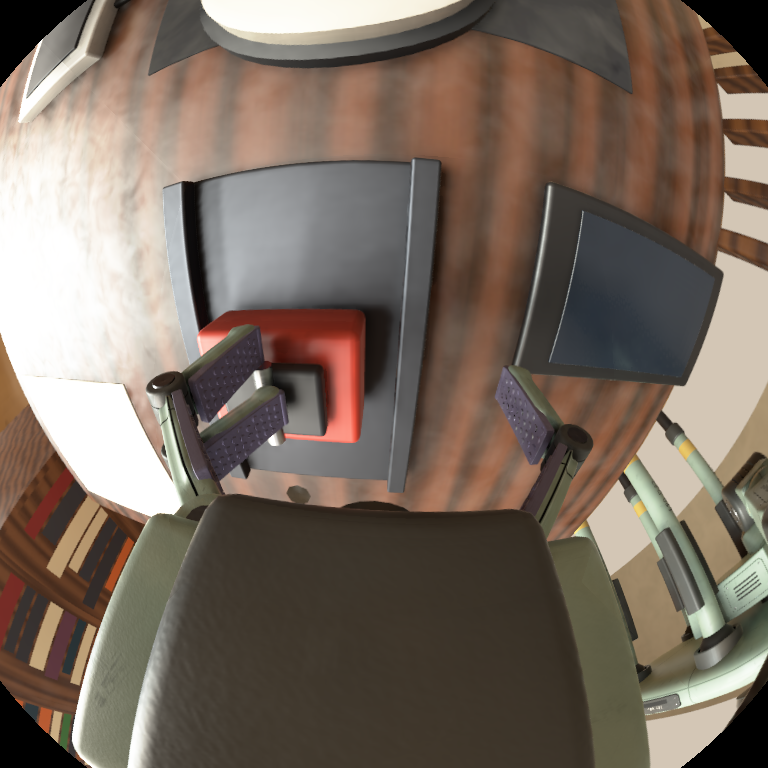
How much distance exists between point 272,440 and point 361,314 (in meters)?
0.08

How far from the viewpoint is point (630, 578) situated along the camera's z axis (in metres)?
2.64

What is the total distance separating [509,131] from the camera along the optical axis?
0.366ft

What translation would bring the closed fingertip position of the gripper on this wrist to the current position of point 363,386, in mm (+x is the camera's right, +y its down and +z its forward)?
(-11, 5, 45)

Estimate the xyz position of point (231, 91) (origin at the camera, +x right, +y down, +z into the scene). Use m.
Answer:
(-0.092, -0.176, 0.094)

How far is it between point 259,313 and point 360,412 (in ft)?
0.27

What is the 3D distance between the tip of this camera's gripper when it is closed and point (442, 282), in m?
0.07

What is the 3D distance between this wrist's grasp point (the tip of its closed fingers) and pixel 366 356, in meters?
0.05

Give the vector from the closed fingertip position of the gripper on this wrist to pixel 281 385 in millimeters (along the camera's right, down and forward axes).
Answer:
(-47, 4, -1)

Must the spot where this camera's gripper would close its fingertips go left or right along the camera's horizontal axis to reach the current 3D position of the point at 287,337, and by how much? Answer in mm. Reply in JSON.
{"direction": "left", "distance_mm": 44}

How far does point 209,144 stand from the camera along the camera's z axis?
11.3 cm

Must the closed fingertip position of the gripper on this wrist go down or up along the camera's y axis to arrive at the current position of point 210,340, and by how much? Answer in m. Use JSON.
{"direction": "up", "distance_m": 0.019}

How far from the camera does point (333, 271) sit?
0.510ft

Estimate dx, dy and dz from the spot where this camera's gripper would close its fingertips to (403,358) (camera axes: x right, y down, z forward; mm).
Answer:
(13, -11, 37)

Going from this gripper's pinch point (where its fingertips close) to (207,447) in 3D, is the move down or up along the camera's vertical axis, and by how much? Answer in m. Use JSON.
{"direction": "down", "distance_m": 0.027}

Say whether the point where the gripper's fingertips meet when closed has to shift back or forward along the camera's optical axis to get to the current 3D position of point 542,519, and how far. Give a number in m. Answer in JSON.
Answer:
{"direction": "back", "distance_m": 0.072}

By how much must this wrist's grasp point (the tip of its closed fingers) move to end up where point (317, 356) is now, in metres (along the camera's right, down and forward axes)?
(-0.030, -0.009, 0.004)

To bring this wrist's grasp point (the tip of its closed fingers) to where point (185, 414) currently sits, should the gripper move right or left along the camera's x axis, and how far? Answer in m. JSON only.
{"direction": "left", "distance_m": 0.052}

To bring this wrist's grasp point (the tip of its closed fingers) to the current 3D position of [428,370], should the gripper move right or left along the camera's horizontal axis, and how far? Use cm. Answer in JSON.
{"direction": "right", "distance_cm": 3.2}

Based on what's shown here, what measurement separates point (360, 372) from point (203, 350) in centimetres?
8.6
